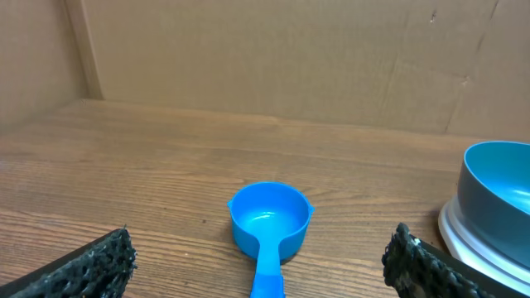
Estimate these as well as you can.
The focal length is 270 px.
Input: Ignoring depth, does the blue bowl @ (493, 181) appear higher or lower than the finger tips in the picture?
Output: higher
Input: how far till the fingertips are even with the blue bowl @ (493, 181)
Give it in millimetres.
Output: about 211 millimetres
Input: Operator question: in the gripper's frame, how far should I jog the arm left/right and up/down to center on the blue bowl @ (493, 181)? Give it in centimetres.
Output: right 28.5 centimetres; down 11.0 centimetres
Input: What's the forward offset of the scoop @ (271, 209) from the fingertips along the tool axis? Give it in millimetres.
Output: about 198 millimetres
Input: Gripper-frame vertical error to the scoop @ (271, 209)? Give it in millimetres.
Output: down 143 millimetres
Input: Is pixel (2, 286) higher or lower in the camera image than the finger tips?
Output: lower
